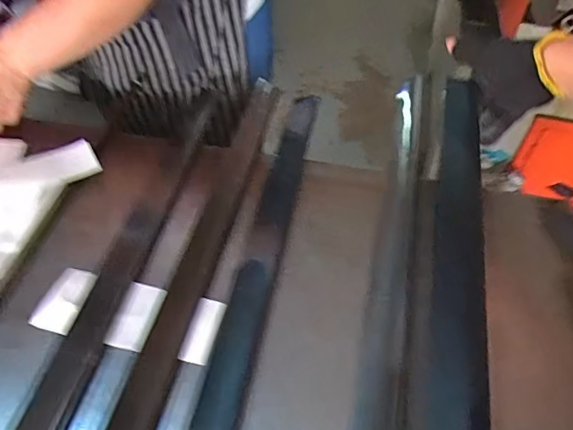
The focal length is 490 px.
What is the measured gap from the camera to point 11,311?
1.498 ft

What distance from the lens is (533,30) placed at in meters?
1.154

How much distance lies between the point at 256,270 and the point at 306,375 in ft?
0.385

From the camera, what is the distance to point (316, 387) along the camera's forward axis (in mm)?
448

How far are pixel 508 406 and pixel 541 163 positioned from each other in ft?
3.704

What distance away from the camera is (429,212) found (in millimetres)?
528

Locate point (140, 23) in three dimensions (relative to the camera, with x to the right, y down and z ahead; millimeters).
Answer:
(-197, -260, 666)

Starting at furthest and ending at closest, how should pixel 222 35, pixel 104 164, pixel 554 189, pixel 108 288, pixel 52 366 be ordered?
pixel 554 189, pixel 222 35, pixel 104 164, pixel 108 288, pixel 52 366

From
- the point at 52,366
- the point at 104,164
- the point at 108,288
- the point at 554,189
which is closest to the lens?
the point at 52,366

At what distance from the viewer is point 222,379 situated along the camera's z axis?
1.438ft

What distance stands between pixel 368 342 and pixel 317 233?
129 mm

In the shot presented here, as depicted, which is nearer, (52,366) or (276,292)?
(52,366)

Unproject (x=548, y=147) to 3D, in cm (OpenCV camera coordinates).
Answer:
(72.7, -18.9, 136.7)

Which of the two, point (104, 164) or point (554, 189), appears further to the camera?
point (554, 189)

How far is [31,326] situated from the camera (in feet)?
1.478

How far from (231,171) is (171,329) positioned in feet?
0.657

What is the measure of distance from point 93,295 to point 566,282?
477 mm

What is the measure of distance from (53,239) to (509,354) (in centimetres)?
47.3

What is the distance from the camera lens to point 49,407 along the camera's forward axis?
1.354ft

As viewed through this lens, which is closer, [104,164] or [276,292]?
[276,292]

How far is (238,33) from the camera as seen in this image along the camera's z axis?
0.779 m

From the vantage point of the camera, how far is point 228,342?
0.458 meters

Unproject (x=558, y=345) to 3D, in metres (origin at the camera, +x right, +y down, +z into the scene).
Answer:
(0.257, 0.124, 0.466)
